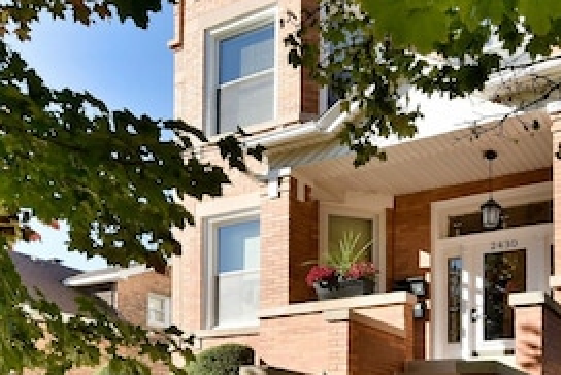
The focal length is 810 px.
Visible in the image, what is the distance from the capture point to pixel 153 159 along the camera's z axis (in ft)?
14.9

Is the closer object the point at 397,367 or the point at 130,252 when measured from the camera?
the point at 130,252

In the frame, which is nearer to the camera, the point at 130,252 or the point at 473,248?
the point at 130,252

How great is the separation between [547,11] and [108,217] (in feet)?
8.99

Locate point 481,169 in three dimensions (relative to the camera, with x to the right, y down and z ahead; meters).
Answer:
(2.71, -0.23, 10.67)

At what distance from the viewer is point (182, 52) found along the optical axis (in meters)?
13.4

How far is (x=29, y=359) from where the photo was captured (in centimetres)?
455

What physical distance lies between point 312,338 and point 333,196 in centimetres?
285

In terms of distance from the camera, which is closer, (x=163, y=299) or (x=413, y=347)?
(x=413, y=347)

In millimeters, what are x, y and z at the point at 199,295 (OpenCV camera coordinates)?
(-1204, 1640, 12222)

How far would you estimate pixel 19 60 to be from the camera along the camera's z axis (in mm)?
4533

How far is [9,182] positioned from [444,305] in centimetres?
761

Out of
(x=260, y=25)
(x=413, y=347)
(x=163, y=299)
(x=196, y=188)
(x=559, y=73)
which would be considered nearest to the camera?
(x=196, y=188)

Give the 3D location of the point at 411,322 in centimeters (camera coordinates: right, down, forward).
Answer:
(160, 165, 966)

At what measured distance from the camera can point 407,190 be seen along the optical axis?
38.0 ft

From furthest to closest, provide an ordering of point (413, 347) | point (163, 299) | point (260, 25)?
1. point (163, 299)
2. point (260, 25)
3. point (413, 347)

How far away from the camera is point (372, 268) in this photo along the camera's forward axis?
10.5m

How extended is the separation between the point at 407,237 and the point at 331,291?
1.67 meters

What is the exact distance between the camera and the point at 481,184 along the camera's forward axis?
36.1ft

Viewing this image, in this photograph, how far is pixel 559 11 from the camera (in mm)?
2674

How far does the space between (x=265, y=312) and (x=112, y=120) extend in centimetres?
599

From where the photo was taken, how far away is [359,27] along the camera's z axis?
6.30 metres

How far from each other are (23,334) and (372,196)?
7.97m
